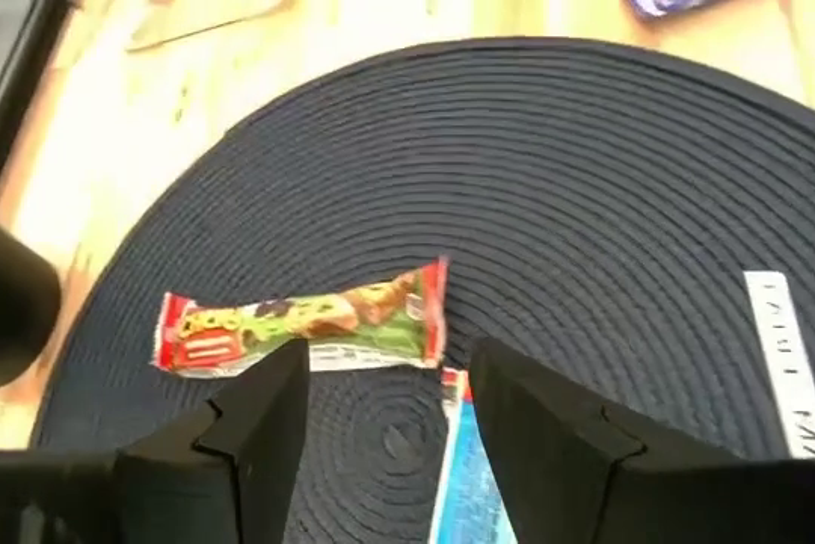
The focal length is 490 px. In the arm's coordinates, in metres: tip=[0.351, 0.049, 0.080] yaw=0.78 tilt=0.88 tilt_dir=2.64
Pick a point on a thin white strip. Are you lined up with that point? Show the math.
Thin white strip: pixel (778, 330)
Where the gripper would land, going straight down: (442, 420)
Offset right in the picture ≈ 0.109 m
Offset up in the picture ≈ 0.024 m
Picture right, in the arm's axes = (cos(yaw), sin(yaw)) = (cos(0.78), sin(0.78)) = (0.711, 0.703)
Picture up, in the arm's axes = (-sin(yaw), cos(yaw)) = (-0.703, 0.711)
Move = offset right × picture right + offset up × picture up = 0.109 × (0.711, 0.703) + 0.024 × (-0.703, 0.711) = (0.061, 0.094) m
Target = tip + move = (0.351, 0.049) + (0.061, 0.094) = (0.412, 0.143) m
Distance to move = √(0.061² + 0.094²) = 0.112 m
Lined up (within 0.02 m)? 0.112 ≥ 0.02, so no
